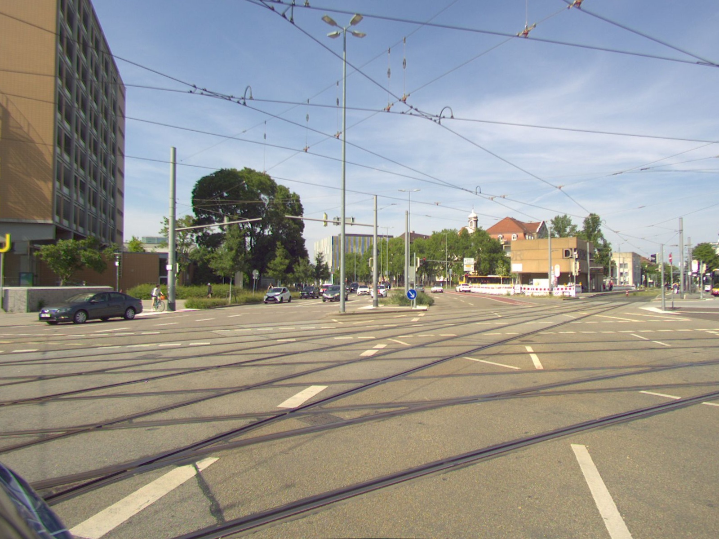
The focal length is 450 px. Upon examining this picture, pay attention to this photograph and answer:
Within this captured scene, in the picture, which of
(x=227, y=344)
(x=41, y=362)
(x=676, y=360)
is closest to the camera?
(x=676, y=360)

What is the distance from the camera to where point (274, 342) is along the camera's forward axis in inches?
459

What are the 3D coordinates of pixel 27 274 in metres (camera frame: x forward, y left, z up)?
(43.79, 31.30, -0.48)

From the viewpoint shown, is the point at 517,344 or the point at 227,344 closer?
the point at 517,344

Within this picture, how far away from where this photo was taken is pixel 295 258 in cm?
7488

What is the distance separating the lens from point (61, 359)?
9.27 metres

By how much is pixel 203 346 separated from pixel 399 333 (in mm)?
5333

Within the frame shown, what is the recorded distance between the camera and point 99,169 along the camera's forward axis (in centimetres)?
6692

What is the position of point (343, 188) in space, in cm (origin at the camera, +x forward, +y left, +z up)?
(2270, 77, 398)

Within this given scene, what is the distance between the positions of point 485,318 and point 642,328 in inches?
244

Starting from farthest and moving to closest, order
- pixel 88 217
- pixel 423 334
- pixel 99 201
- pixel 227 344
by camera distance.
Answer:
1. pixel 99 201
2. pixel 88 217
3. pixel 423 334
4. pixel 227 344

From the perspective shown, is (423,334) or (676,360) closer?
(676,360)

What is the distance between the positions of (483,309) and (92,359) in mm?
19981

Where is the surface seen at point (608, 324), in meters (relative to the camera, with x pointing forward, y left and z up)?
(15.27, -8.69, -1.88)

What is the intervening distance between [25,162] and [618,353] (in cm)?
5477

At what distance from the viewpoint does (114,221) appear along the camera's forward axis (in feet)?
261

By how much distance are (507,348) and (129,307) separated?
773 inches

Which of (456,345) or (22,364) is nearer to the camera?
(22,364)

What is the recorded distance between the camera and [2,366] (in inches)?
337

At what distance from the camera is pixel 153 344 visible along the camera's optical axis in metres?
11.6

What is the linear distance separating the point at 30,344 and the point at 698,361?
1517cm

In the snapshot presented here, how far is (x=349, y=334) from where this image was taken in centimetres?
1304

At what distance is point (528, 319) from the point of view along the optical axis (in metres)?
18.2
